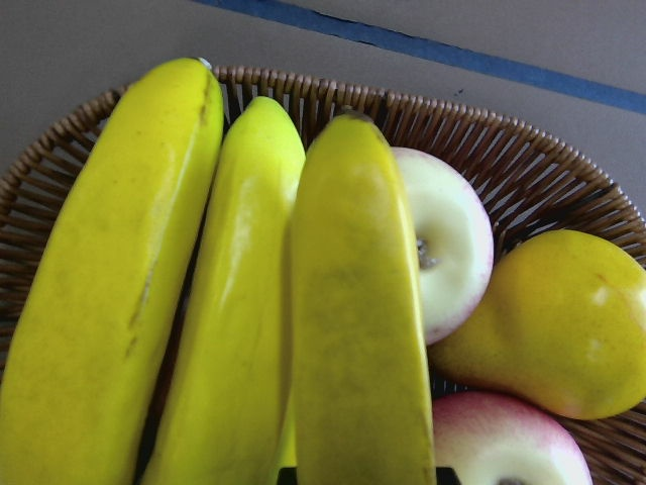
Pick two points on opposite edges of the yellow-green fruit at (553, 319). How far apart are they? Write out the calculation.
Physical size: about 7.1 cm
Edges: (528, 399), (582, 232)
Size in the image = sqrt((582 - 528)^2 + (399 - 232)^2) = 176 px
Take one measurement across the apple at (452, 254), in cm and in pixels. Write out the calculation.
Physical size: about 6.0 cm
Edges: (436, 158), (464, 319)
Size in the image = sqrt((464 - 436)^2 + (319 - 158)^2) = 163 px
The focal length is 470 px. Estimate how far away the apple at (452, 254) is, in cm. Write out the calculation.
Depth = focal length * physical size / size in the image = 470 * 6.0 / 163 = 17.3 cm
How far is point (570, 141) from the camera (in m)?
0.245
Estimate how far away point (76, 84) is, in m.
0.227
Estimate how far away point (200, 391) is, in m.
0.137
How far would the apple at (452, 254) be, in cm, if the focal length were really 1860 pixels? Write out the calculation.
Depth = focal length * physical size / size in the image = 1860 * 6.0 / 163 = 68.5 cm
